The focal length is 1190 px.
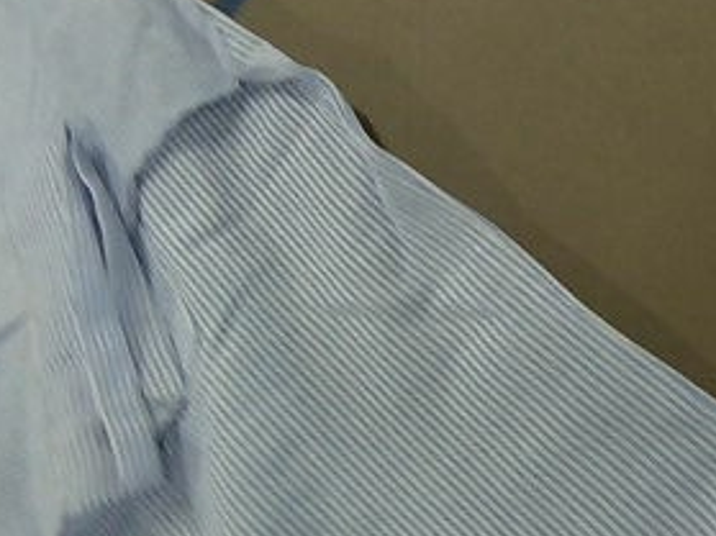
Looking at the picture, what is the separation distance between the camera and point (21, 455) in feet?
1.105

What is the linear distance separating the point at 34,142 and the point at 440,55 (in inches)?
4.76

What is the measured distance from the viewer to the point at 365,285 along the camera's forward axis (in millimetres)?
303

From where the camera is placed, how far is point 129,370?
1.056 feet

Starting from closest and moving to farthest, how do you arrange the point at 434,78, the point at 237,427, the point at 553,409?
the point at 553,409 < the point at 237,427 < the point at 434,78

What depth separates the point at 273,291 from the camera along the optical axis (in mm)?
310

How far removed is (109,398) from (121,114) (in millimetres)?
80

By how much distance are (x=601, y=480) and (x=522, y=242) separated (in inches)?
2.82

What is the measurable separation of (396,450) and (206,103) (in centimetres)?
11.1

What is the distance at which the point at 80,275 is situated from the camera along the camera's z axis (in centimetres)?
33.5

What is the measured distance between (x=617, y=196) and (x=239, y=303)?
0.102 meters

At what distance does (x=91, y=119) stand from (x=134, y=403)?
0.277 feet

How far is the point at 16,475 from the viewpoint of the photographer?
33.7 cm

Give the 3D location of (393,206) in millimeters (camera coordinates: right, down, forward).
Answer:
(9, -16, 306)

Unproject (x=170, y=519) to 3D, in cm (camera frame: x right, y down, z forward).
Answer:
(-4.8, 6.6, 31.8)

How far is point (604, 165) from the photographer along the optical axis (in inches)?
12.05

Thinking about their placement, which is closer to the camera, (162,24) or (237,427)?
(237,427)

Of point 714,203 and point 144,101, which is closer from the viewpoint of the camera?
point 714,203

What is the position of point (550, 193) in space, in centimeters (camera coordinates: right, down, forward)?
(5.1, -2.0, 31.2)

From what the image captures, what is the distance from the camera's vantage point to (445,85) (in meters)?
0.329

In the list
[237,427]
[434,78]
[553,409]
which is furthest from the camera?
[434,78]

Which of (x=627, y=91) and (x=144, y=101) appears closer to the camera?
(x=627, y=91)

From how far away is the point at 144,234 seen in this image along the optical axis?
0.331 meters
